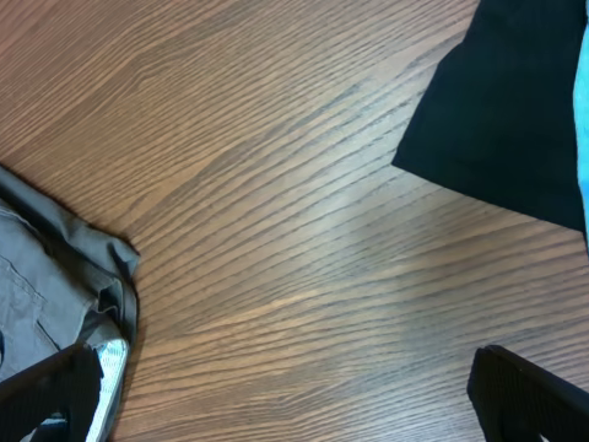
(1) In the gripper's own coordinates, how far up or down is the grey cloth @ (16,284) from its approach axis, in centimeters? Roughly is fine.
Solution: Move the gripper 13cm down.
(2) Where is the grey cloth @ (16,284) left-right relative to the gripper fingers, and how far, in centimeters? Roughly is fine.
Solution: For the grey cloth @ (16,284): 25cm left.
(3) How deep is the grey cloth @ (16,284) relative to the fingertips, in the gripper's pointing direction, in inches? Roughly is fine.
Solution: I'd say 9in.
